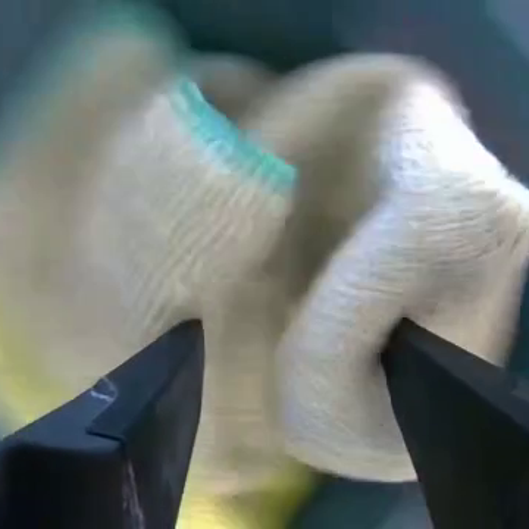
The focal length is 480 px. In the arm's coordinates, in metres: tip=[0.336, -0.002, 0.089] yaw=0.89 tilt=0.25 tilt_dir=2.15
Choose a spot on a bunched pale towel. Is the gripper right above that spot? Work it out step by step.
Bunched pale towel: pixel (379, 265)
Where the gripper would land: (307, 346)
Error right in the image ~ 0.013 m
Error up in the image ~ 0.020 m
Image right, in the arm's axes = (cos(yaw), sin(yaw)) = (cos(0.89), sin(0.89)) = (0.629, 0.777)
Image up, in the arm's axes = (-sin(yaw), cos(yaw)) = (-0.777, 0.629)
Move = error right * image right + error up * image up = 0.013 * (0.629, 0.777) + 0.020 * (-0.777, 0.629) = (-0.007, 0.023) m
Target = tip + move = (0.336, -0.002) + (-0.007, 0.023) = (0.329, 0.021) m
Length of the move = sqrt((-0.007)**2 + 0.023**2) = 0.024 m
Lined up (within 0.02 m)? 0.024 >= 0.02, so no
